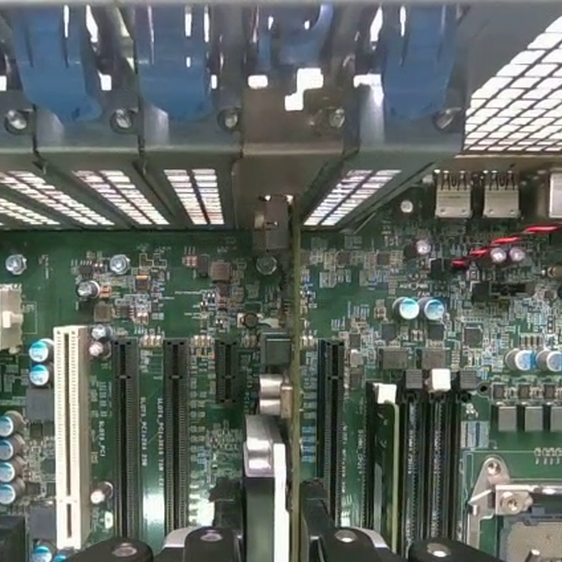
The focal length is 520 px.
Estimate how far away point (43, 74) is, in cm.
8.7
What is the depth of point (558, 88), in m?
0.120
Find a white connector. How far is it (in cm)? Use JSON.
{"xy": [69, 338], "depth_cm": 19.8}
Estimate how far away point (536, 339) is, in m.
0.209
